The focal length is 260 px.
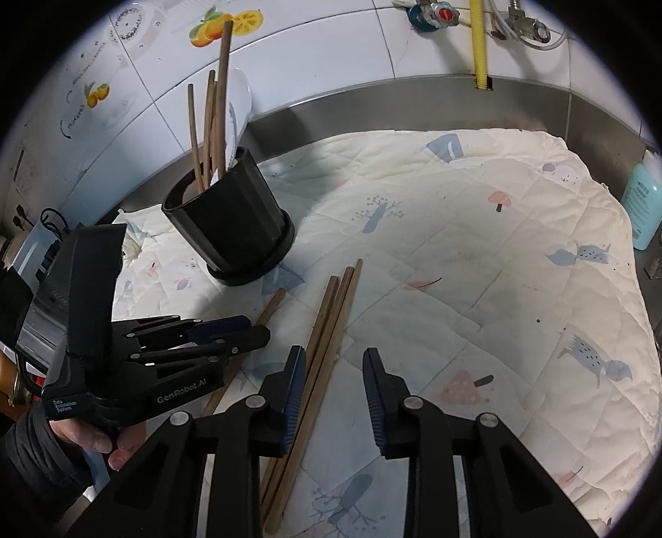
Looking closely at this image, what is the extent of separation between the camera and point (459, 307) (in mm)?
175

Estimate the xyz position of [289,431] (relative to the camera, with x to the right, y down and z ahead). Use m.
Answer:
(-0.014, 0.048, 0.074)

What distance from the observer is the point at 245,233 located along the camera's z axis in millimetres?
222

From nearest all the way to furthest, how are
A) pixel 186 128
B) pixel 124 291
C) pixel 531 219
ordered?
pixel 531 219, pixel 186 128, pixel 124 291

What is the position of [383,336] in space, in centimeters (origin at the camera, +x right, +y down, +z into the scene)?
(3.8, 3.7, 18.2)

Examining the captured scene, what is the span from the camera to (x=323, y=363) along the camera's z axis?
180 mm

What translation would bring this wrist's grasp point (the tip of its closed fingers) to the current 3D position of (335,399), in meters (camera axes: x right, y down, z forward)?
(0.001, 0.043, 0.035)

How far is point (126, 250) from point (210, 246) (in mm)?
329

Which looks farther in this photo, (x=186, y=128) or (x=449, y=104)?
(x=186, y=128)

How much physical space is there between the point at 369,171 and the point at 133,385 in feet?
1.043

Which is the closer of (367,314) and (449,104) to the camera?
(367,314)

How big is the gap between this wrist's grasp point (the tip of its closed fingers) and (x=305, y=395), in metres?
0.061

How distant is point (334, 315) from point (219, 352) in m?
0.094

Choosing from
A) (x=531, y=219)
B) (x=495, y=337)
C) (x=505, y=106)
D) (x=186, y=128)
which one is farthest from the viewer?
(x=186, y=128)

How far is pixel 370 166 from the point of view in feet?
0.963

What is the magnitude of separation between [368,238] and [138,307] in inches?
13.56

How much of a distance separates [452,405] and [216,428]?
0.139 m

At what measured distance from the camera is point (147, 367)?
10.9 cm

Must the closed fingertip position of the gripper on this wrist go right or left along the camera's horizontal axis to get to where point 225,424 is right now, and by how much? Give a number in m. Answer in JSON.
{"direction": "left", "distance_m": 0.035}

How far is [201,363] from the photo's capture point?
12.8 centimetres

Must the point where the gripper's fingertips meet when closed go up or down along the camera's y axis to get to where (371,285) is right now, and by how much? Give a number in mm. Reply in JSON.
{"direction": "up", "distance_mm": 37}

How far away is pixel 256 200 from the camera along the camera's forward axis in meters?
0.217

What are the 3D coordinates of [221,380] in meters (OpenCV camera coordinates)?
(-0.066, 0.056, 0.134)

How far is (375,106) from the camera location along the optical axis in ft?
0.847

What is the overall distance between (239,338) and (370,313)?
103mm

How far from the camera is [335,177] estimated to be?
311 mm

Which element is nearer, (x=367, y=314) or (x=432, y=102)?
(x=367, y=314)
